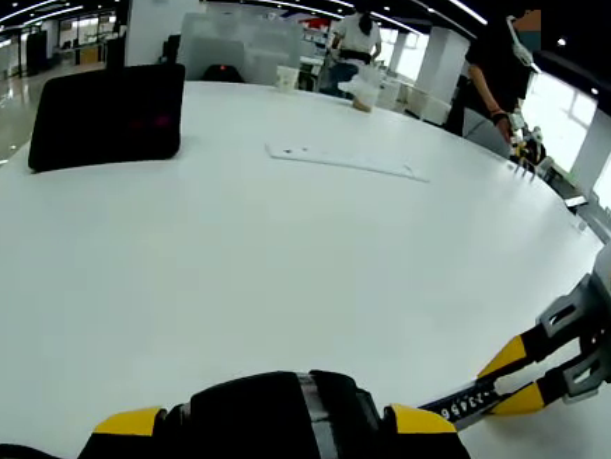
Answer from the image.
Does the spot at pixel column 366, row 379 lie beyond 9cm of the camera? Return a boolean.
true
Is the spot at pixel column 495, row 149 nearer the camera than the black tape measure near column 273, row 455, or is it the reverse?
black tape measure near column 273, row 455
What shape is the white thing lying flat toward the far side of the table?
It is a long, thin, straight strip.
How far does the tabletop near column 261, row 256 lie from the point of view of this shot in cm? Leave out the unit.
25.4
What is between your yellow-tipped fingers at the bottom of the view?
A black object with a grey stripe, which looks like a tape measure, is between them.
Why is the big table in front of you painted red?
It isn't red; it's white.
